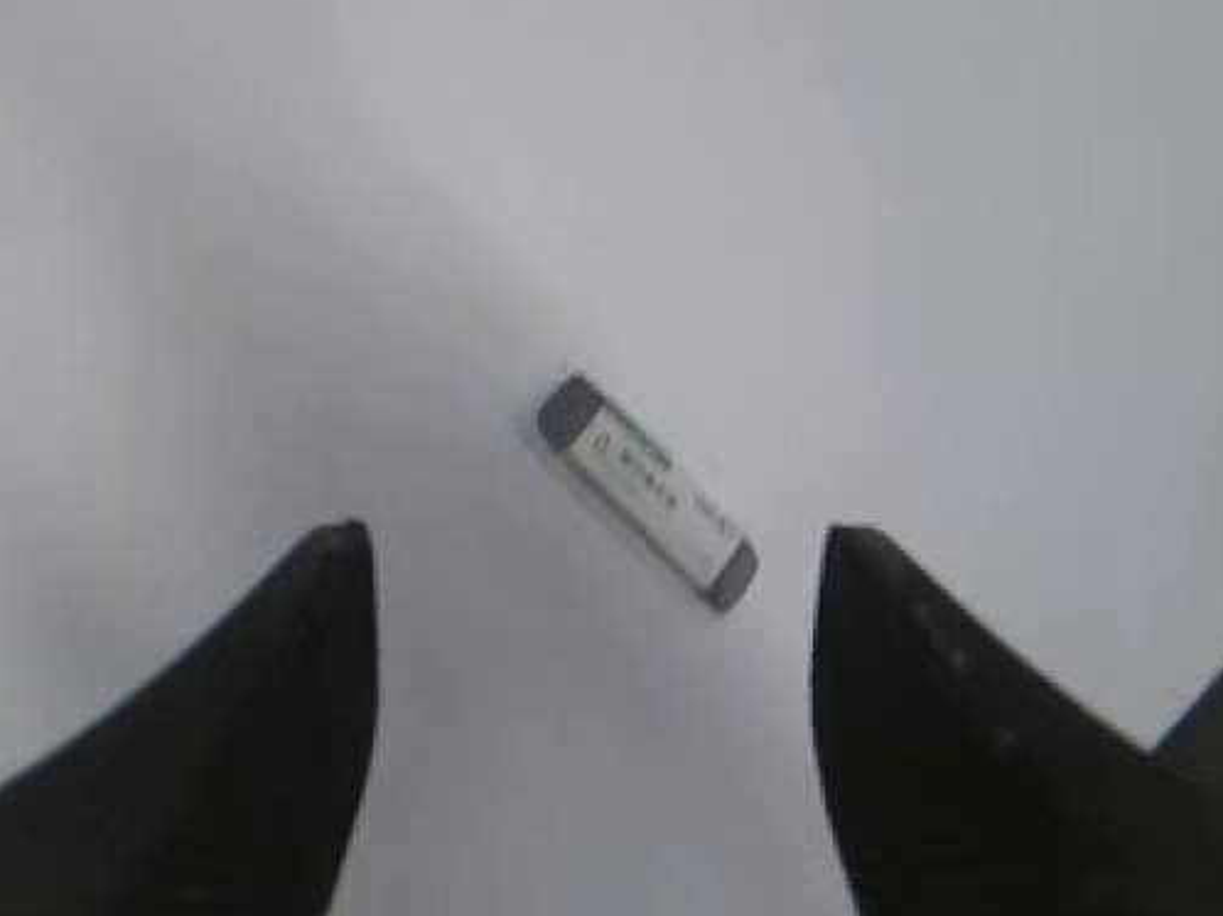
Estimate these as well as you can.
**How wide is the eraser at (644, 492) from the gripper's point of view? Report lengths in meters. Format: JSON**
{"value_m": 0.018}

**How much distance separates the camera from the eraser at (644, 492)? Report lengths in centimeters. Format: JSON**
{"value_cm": 26.9}

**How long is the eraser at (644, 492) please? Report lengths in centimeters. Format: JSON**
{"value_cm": 6.5}

